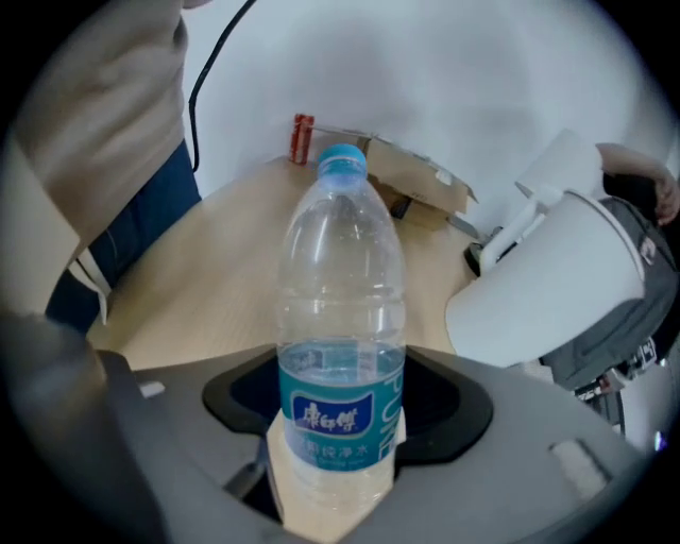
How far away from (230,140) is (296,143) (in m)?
0.289

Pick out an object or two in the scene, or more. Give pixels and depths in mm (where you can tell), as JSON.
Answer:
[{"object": "bottle", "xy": [341, 318]}, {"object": "red can", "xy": [304, 139], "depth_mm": 368}]

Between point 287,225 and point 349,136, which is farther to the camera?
point 349,136

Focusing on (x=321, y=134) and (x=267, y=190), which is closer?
(x=267, y=190)

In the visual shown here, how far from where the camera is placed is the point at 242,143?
0.416 m

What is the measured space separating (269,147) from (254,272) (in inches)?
19.80

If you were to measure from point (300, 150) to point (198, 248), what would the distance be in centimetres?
38.1

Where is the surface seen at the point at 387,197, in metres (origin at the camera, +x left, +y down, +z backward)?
(-0.100, -0.161, -0.338)

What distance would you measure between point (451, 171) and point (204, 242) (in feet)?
2.280

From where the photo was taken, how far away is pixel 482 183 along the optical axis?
0.436 metres

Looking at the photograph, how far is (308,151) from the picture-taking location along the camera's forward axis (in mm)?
409

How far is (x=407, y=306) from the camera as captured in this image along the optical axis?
0.700ft

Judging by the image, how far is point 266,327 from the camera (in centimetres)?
14.9

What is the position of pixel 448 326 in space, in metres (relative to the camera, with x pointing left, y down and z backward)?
(-0.160, 0.089, -0.208)

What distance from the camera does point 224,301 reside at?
152 millimetres

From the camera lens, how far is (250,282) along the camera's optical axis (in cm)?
17.4

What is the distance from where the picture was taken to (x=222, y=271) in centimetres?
17.1

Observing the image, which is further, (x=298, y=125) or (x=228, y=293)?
(x=298, y=125)
